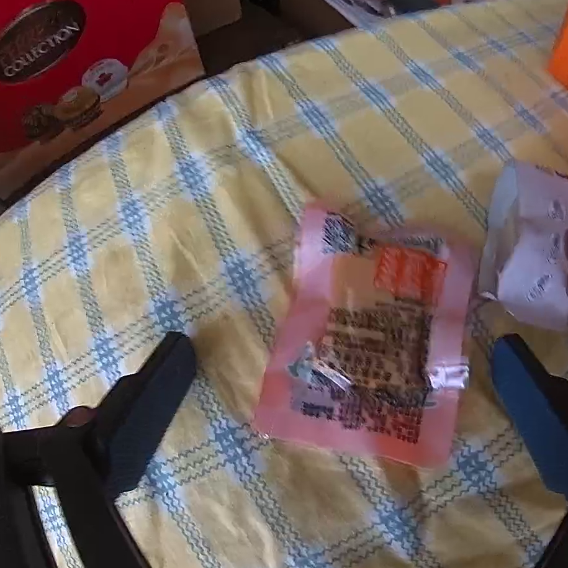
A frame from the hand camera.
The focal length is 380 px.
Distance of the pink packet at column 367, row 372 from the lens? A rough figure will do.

Roughly 0.10 meters.

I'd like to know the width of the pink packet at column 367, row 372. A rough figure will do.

Roughly 0.06 meters.

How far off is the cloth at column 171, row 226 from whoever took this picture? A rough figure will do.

Roughly 0.13 meters.

